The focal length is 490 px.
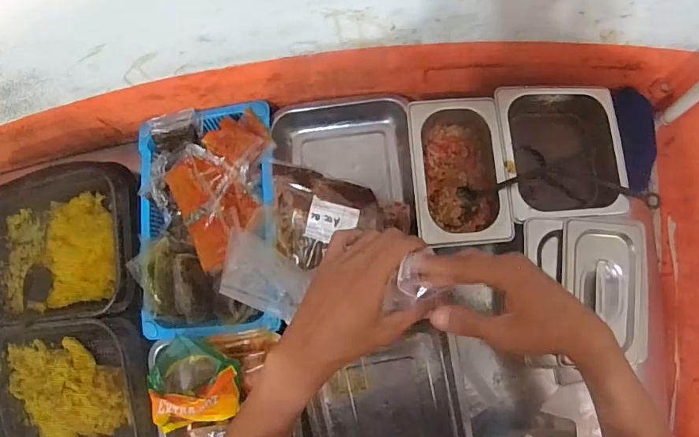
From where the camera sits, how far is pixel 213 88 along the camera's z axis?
0.601 metres

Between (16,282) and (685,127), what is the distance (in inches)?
41.93

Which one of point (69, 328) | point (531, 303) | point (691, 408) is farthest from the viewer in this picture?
point (69, 328)

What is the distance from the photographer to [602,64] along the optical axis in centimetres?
55.5

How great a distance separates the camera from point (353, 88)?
2.143 ft

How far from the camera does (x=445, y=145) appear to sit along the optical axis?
2.002ft

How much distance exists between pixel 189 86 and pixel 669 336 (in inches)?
31.10

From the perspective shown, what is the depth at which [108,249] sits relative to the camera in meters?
0.655

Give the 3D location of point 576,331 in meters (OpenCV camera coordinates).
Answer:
(0.171, 0.085, 0.334)

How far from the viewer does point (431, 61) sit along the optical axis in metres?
0.570

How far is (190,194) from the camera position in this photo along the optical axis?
64.7cm

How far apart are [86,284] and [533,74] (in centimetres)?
69.7

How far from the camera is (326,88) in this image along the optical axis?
0.640 meters

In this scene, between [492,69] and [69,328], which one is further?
[69,328]

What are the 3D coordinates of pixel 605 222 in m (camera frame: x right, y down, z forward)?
(0.298, 0.001, 0.517)

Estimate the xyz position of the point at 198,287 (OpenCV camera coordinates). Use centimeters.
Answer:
(-20.2, 8.8, 62.4)

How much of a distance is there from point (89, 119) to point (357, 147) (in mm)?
405

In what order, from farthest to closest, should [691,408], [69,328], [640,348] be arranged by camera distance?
[69,328], [691,408], [640,348]

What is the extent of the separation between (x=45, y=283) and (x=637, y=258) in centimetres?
82.2

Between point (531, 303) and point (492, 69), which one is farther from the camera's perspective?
point (492, 69)

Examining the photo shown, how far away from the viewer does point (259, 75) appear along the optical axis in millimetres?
579

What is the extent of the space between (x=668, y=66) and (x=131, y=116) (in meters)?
0.749

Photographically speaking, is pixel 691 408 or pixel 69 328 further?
pixel 69 328
